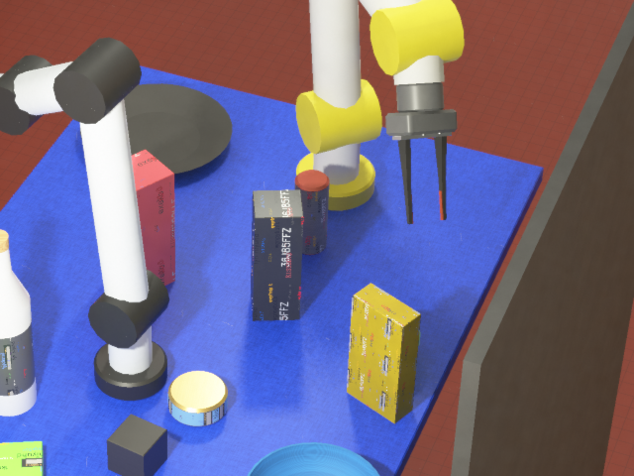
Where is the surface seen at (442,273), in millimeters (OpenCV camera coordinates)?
(194, 54, 3293)

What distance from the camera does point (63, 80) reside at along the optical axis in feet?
8.99

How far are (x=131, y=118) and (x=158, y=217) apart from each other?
450 millimetres

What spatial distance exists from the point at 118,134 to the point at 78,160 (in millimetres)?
691

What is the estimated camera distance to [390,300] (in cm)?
295.6

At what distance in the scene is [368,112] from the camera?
10.893 feet

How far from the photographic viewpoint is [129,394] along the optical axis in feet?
9.97

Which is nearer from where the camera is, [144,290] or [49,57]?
[144,290]

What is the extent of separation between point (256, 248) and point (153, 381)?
246mm

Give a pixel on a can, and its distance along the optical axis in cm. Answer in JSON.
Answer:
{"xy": [197, 399], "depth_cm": 301.2}

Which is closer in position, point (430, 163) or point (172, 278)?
point (172, 278)

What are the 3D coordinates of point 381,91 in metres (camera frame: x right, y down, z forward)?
(0.160, -0.361, 5.260)

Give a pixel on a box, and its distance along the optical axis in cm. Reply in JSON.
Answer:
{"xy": [382, 352], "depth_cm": 297.5}

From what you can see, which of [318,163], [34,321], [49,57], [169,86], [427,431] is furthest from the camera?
[49,57]

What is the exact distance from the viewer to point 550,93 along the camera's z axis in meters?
5.28

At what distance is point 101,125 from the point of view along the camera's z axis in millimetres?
2780

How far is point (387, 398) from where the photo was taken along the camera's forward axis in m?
3.02

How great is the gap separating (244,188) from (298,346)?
38.1cm

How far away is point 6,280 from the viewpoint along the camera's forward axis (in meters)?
2.89
